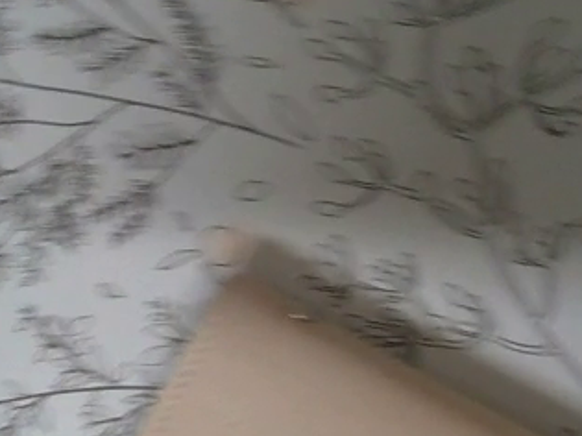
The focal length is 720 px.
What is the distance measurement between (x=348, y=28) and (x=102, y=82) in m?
0.053

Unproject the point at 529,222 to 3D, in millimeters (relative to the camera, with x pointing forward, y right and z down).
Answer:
(145, 45, 1)

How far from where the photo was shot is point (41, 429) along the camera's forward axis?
0.166 m

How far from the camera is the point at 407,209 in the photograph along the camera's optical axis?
0.148 m

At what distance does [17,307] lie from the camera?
0.163 m

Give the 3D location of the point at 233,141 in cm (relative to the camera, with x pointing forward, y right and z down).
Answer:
(15.1, -1.2, -1.6)

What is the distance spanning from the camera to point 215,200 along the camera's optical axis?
153mm

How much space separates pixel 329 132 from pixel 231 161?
0.021 m

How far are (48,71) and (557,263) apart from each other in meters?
0.112

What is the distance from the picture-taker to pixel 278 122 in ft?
0.488

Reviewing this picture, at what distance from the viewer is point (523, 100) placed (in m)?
0.142

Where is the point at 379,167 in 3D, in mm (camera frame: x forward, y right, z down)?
(147, 17, -10)

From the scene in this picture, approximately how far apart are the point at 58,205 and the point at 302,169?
56 mm

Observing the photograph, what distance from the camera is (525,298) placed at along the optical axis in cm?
14.7

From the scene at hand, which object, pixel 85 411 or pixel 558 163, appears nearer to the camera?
pixel 558 163

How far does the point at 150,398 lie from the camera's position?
0.525ft

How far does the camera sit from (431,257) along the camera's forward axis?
0.148 m

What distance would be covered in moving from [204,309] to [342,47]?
0.202ft

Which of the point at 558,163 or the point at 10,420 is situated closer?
the point at 558,163

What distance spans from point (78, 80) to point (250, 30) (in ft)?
0.129
